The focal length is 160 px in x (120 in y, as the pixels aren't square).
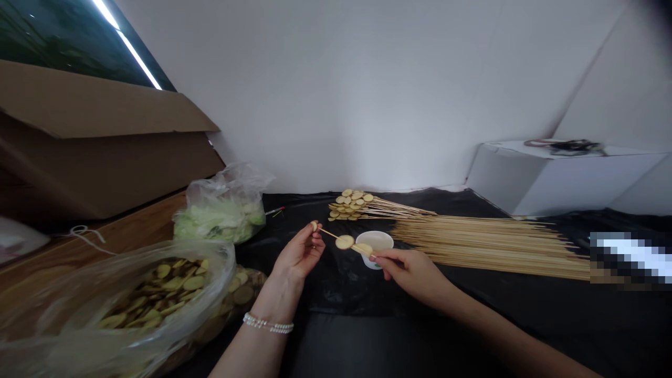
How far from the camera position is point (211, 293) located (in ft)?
0.743

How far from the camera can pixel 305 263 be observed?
0.277 metres

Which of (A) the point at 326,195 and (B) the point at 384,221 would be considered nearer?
(B) the point at 384,221

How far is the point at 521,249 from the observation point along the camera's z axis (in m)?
0.330

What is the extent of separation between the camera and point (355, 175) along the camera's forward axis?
0.677 metres

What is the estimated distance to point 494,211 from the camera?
492 millimetres

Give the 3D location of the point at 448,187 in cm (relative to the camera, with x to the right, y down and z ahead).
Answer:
(42.2, -2.2, 64.7)

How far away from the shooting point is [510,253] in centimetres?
32.6

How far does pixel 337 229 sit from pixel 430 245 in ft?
0.778

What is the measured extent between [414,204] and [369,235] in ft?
1.002

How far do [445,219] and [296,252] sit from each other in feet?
1.359

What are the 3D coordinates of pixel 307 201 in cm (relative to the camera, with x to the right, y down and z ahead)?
(-14.6, 5.9, 69.6)

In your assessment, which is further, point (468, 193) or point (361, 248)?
point (468, 193)

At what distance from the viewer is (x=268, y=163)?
0.690m

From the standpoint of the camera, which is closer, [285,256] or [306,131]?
[285,256]

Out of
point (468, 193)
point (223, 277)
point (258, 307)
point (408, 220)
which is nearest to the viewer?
point (258, 307)

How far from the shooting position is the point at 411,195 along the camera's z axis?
2.065ft

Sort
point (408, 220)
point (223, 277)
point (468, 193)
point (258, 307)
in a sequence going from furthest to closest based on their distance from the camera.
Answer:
point (468, 193)
point (408, 220)
point (223, 277)
point (258, 307)

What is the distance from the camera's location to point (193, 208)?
370 mm

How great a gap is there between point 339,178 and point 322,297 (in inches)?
19.83

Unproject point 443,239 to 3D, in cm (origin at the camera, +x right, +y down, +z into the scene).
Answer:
(23.5, 14.7, 37.9)

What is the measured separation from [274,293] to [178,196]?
440mm

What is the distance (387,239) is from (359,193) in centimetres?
25.8
